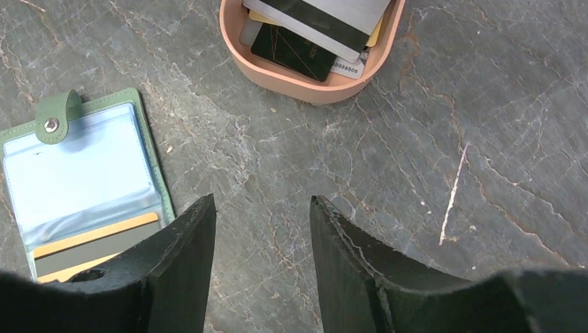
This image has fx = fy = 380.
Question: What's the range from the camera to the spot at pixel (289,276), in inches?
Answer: Roughly 9.7 inches

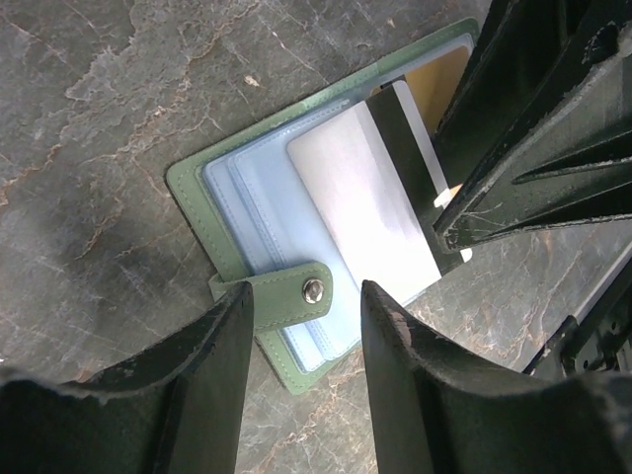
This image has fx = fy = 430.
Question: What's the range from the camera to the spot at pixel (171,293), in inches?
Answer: Roughly 5.9 inches

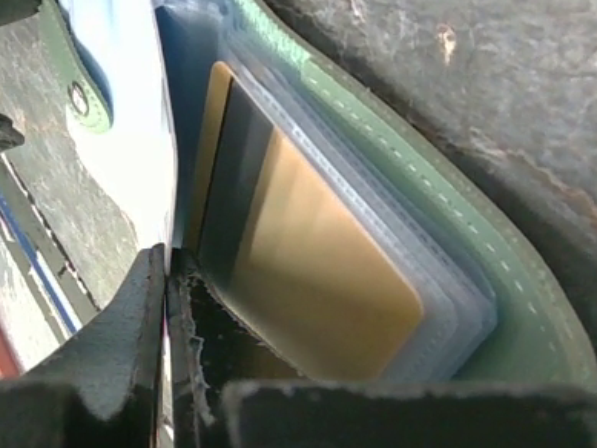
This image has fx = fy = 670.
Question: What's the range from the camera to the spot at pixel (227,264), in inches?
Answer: Roughly 5.7 inches

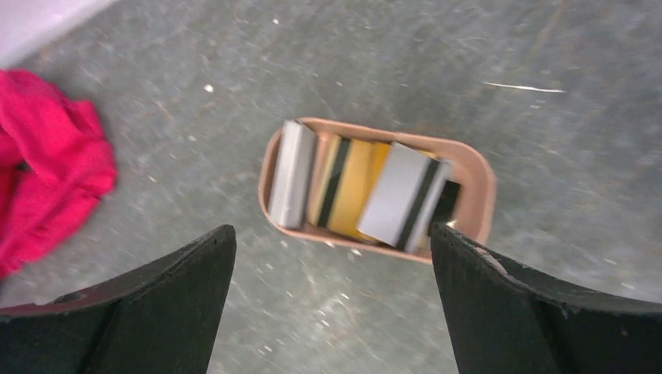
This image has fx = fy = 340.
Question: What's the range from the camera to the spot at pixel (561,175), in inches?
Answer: Roughly 11.9 inches

